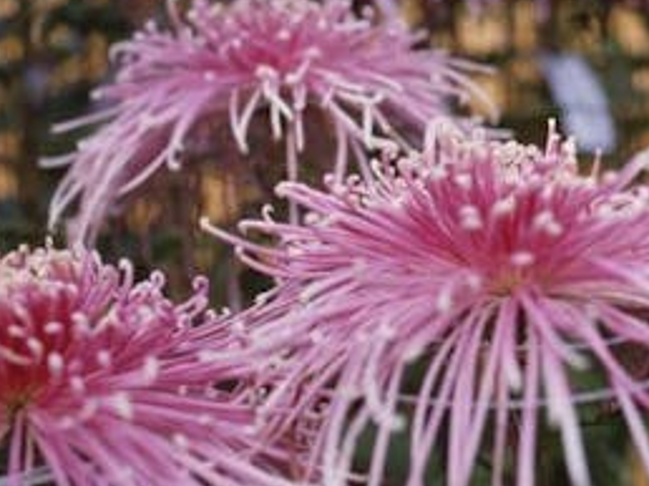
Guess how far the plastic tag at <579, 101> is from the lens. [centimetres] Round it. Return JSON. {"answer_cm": 125}
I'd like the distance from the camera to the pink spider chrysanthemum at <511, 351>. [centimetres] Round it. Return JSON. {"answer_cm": 81}
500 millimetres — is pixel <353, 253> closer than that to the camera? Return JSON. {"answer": false}
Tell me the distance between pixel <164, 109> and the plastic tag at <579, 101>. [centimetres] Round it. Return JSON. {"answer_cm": 30}
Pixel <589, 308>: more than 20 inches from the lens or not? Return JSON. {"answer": true}
